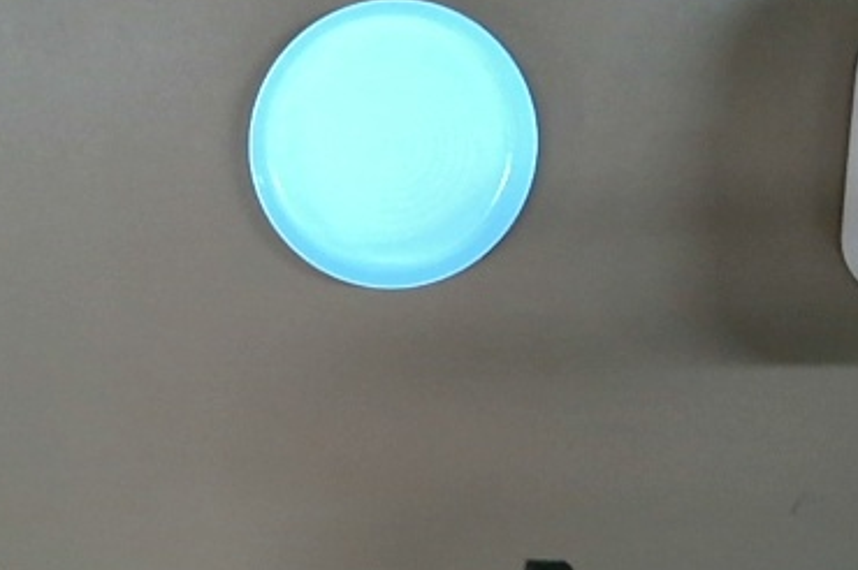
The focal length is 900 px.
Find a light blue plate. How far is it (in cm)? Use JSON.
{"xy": [395, 123], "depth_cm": 58.9}
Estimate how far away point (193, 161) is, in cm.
59.6
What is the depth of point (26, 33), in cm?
58.0
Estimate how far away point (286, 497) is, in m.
0.638
